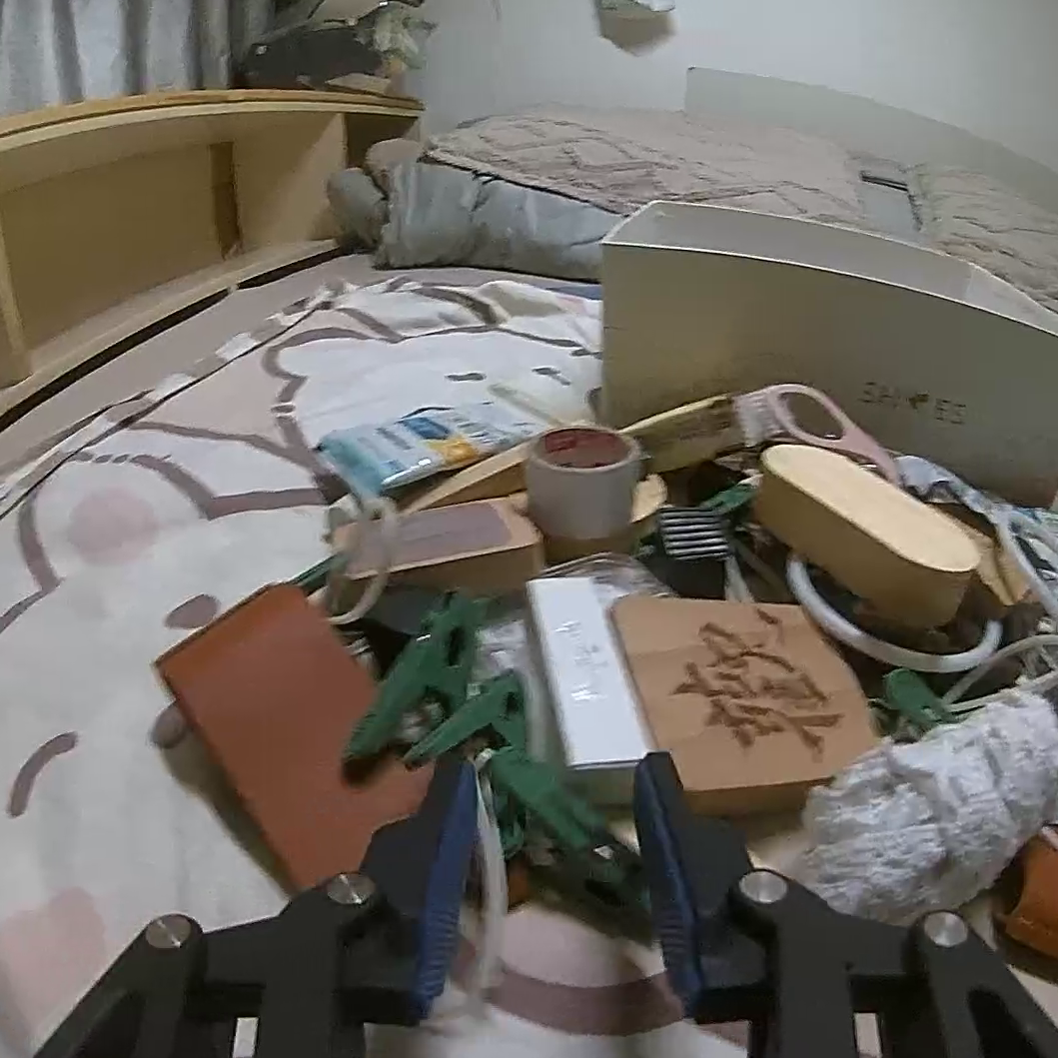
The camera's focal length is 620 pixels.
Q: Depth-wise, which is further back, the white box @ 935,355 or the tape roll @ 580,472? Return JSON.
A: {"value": "white box"}
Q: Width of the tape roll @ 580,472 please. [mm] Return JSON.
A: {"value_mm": 39}
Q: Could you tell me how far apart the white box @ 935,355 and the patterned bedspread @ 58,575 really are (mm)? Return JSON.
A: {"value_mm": 439}
